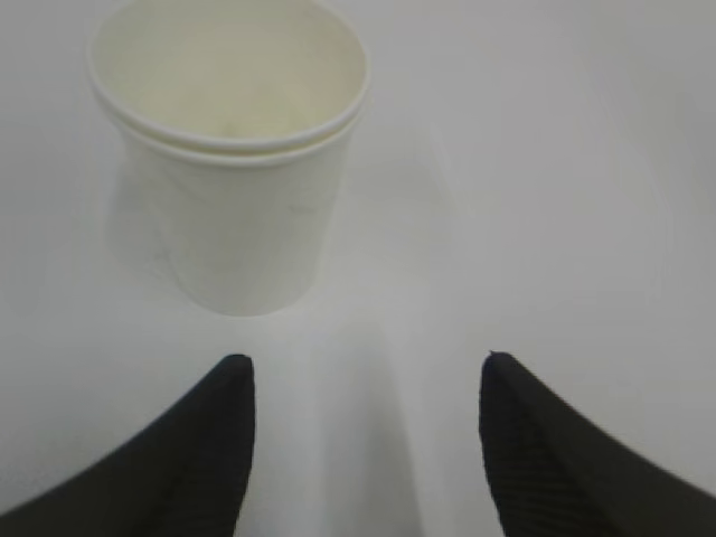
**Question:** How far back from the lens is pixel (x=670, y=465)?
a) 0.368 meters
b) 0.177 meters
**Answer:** b

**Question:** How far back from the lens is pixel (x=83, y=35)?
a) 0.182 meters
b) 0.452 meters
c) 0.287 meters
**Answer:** c

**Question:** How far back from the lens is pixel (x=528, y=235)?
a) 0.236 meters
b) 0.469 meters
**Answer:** a

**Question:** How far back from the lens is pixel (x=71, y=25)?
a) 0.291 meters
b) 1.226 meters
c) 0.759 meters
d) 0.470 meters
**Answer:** a

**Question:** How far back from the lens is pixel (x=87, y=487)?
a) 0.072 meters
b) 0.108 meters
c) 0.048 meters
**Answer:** a

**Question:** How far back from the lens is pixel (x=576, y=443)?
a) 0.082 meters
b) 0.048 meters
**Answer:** a

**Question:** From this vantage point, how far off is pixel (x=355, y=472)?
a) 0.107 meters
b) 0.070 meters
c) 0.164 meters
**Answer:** c

